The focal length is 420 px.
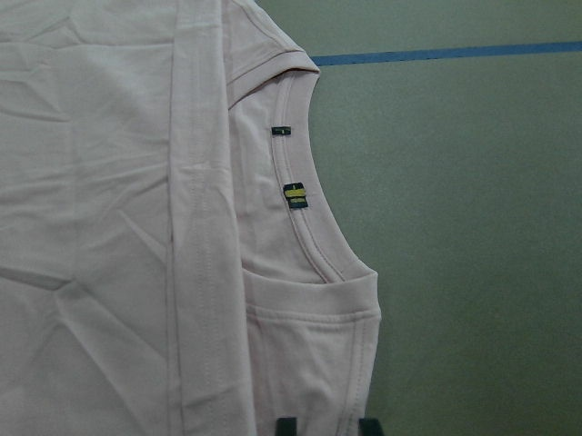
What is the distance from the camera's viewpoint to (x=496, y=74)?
30.3 cm

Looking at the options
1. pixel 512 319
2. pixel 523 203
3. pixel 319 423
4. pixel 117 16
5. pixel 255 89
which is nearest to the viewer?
pixel 319 423

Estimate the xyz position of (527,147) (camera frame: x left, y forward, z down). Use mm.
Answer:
(-152, 271, -45)

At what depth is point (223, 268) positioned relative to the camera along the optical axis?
0.745ft

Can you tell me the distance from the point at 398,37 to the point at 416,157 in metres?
0.113

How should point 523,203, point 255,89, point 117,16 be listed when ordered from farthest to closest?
1. point 117,16
2. point 255,89
3. point 523,203

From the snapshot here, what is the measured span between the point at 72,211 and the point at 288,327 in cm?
14.2

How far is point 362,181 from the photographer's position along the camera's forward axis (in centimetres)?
25.7

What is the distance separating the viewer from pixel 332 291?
221 millimetres

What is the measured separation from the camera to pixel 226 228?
239 mm

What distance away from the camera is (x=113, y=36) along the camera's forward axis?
1.035 feet

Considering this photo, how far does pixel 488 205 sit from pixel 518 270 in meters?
0.042

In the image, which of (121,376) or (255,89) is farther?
(255,89)

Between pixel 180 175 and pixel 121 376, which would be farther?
pixel 180 175

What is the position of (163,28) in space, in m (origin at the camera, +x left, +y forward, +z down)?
(0.099, 0.321, -0.144)

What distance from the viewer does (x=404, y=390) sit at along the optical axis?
20.0cm

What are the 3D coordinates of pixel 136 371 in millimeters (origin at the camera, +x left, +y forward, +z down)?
(75, 202, 74)

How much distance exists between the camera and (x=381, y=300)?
0.726 ft

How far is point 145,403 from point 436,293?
0.154 m

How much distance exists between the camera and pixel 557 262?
0.763 ft

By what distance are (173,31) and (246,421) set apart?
276mm

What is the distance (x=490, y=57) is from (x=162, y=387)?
1.015ft
